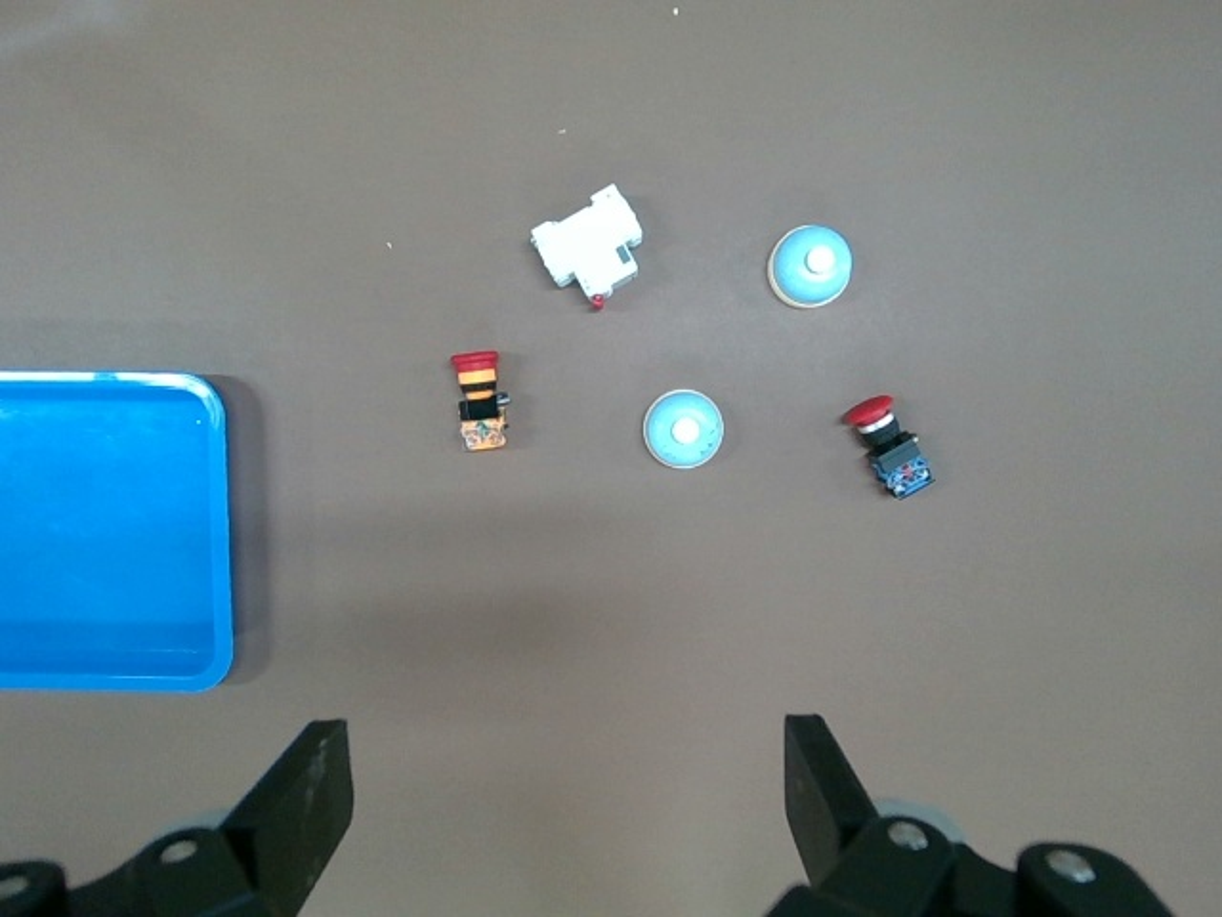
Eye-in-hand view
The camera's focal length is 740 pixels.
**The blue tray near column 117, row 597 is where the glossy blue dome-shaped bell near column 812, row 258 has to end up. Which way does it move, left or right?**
left

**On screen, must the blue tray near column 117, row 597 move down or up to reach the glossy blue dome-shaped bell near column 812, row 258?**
up

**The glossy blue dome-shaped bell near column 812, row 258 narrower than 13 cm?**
yes

